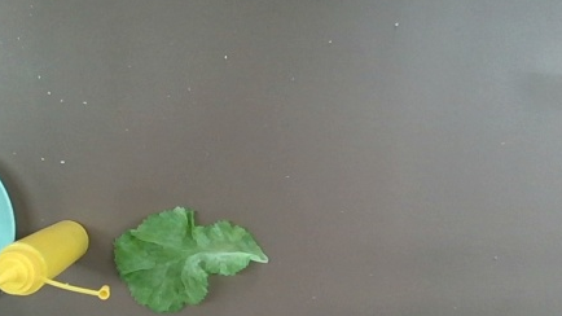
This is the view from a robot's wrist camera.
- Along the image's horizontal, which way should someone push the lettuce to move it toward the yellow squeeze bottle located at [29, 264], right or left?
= left
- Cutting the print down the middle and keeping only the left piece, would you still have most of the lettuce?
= yes
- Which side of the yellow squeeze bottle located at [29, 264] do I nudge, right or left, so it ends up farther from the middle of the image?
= right
